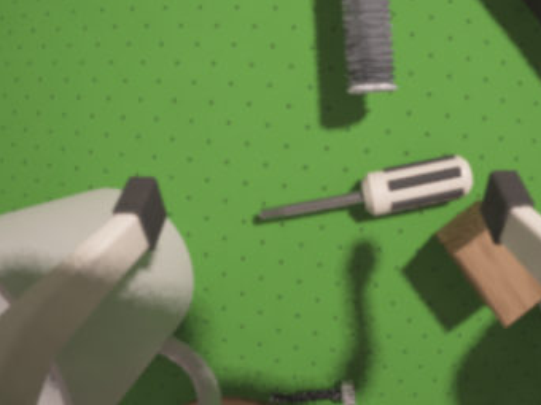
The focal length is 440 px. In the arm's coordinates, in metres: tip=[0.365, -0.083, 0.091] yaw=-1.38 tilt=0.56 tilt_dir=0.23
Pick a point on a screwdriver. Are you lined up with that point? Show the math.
Screwdriver: pixel (395, 189)
Spot straight below the gripper: (326, 170)
Error right in the image ~ 0.028 m
Error up in the image ~ -0.006 m
Image right, in the arm's axes = (cos(yaw), sin(yaw)) = (cos(-1.38), sin(-1.38)) = (0.190, -0.982)
Image up, in the arm's axes = (-sin(yaw), cos(yaw)) = (0.982, 0.190)
Move = error right * image right + error up * image up = 0.028 * (0.190, -0.982) + (-0.006) * (0.982, 0.190) = (-0.001, -0.029) m
Target = tip + move = (0.365, -0.083) + (-0.001, -0.029) = (0.364, -0.112) m
Length of the move = sqrt((-0.001)**2 + (-0.029)**2) = 0.029 m
Lined up (within 0.02 m)? 0.029 >= 0.02, so no
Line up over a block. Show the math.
Block: pixel (489, 266)
Spot straight below the gripper: (326, 170)
Error right in the image ~ 0.064 m
Error up in the image ~ -0.035 m
Image right, in the arm's axes = (cos(yaw), sin(yaw)) = (cos(-1.38), sin(-1.38)) = (0.190, -0.982)
Image up, in the arm's axes = (-sin(yaw), cos(yaw)) = (0.982, 0.190)
Move = error right * image right + error up * image up = 0.064 * (0.190, -0.982) + (-0.035) * (0.982, 0.190) = (-0.022, -0.069) m
Target = tip + move = (0.365, -0.083) + (-0.022, -0.069) = (0.343, -0.152) m
Length of the move = sqrt((-0.022)**2 + (-0.069)**2) = 0.072 m
Lined up to begin with (within 0.02 m)? 0.072 >= 0.02, so no
